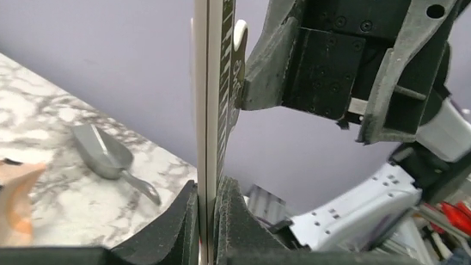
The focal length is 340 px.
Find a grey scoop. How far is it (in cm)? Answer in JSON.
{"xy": [102, 153], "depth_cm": 66.4}
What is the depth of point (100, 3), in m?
0.715
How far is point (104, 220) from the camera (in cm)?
54.3
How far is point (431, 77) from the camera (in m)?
0.169
